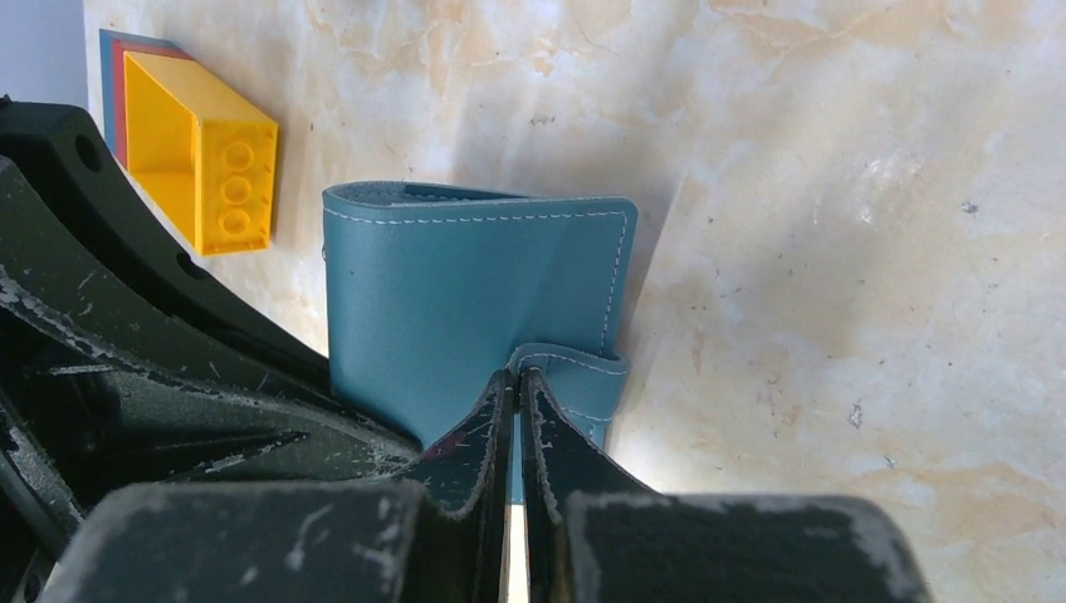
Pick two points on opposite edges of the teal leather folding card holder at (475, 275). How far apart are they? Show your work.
Actual size ≈ 7.6 cm
Edge pixels: (328, 308), (617, 327)
Size in pixels = √((617 − 328)² + (327 − 308)²) = 290 px
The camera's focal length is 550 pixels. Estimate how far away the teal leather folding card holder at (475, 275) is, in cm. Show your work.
Distance from the camera = focal length × actual size / size in pixels = 550 × 7.6 / 290 = 14.4 cm
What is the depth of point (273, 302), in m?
0.287
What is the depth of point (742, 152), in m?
0.129
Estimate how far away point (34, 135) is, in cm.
10.3
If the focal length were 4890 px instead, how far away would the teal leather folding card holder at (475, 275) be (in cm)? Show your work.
Distance from the camera = focal length × actual size / size in pixels = 4890 × 7.6 / 290 = 128.2 cm
